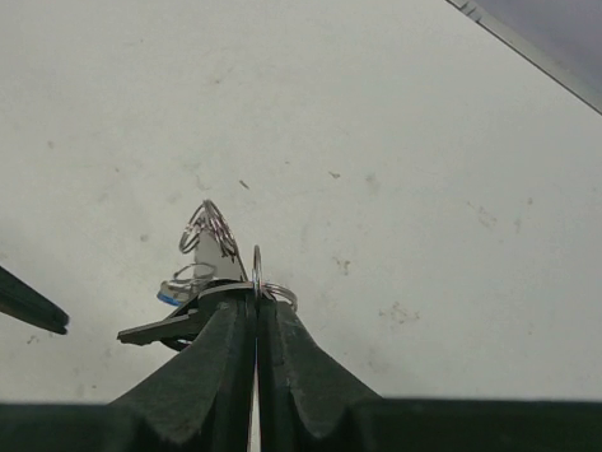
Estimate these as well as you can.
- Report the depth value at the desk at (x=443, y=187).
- Approx. 57.9 cm
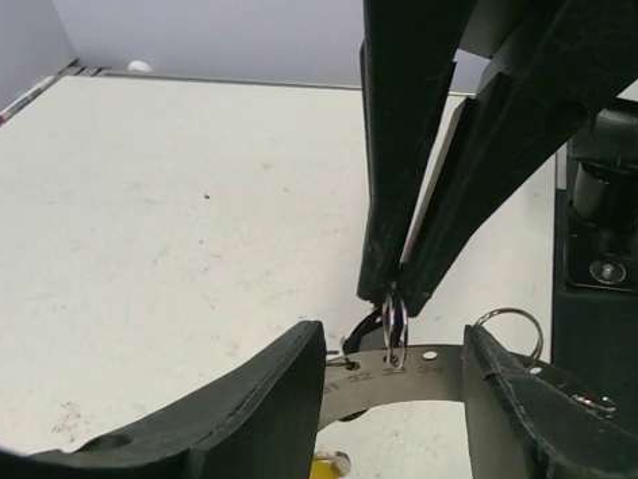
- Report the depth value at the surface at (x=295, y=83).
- Approx. 90.0 cm
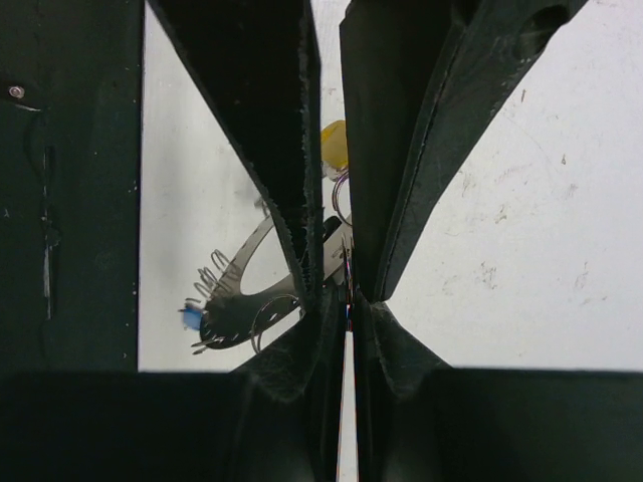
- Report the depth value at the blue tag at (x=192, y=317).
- Approx. 39.3 cm
